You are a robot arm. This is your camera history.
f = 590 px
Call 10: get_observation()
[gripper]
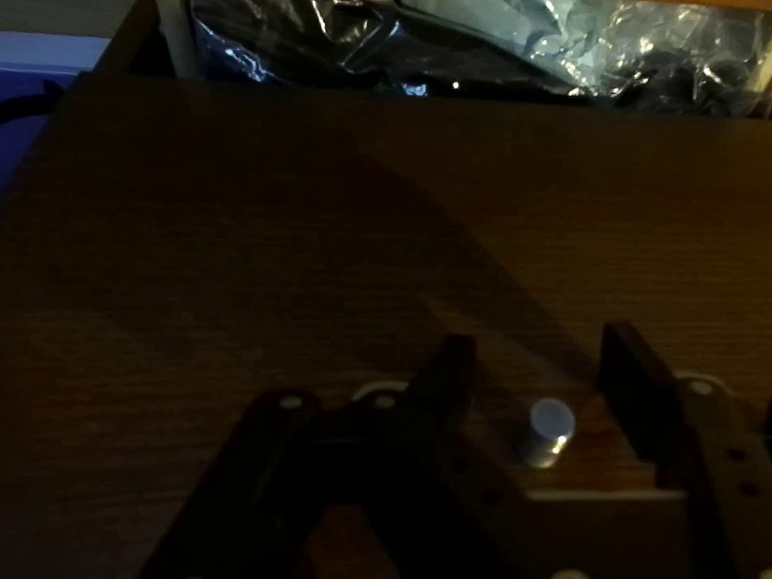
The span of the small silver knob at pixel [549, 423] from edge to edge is 1 cm.
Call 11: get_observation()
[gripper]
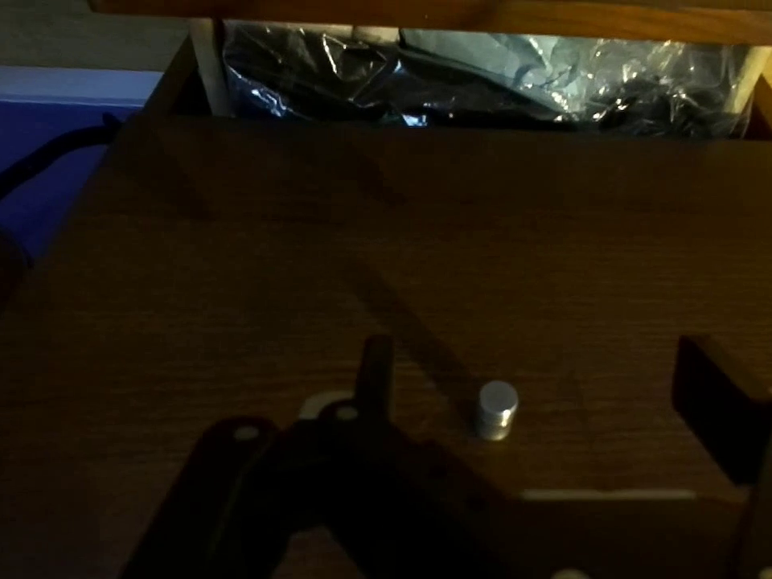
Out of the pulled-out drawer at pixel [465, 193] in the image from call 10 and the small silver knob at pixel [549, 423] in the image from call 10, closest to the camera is the small silver knob.
